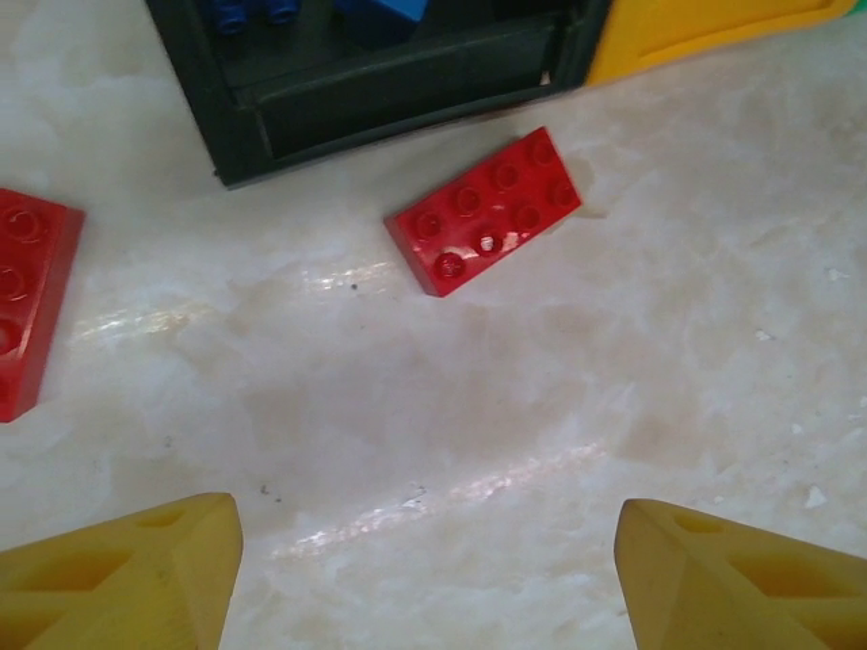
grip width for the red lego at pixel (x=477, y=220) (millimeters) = 31
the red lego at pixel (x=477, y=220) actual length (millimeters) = 65
